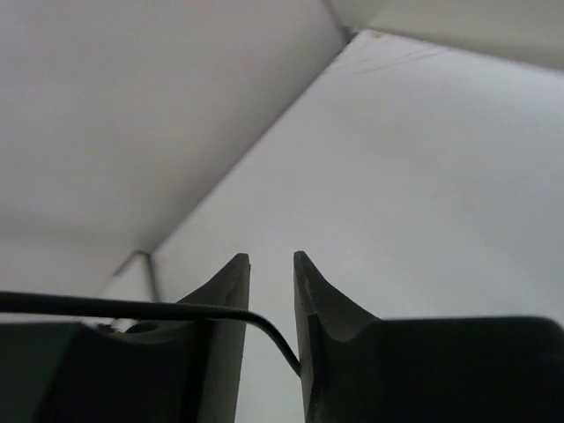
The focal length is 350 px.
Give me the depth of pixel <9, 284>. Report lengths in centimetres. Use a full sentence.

From the viewpoint of this photo, pixel <9, 284> is 78 centimetres away.

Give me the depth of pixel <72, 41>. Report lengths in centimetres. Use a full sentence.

From the viewpoint of this photo, pixel <72, 41> is 62 centimetres away.

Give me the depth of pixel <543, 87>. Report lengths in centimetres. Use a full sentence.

From the viewpoint of this photo, pixel <543, 87> is 43 centimetres away.

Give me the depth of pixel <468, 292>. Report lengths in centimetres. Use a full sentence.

From the viewpoint of this photo, pixel <468, 292> is 37 centimetres away.

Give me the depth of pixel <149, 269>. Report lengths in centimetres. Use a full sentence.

From the viewpoint of this photo, pixel <149, 269> is 81 centimetres away.

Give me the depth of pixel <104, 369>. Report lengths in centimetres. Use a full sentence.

From the viewpoint of this photo, pixel <104, 369> is 4 centimetres away.

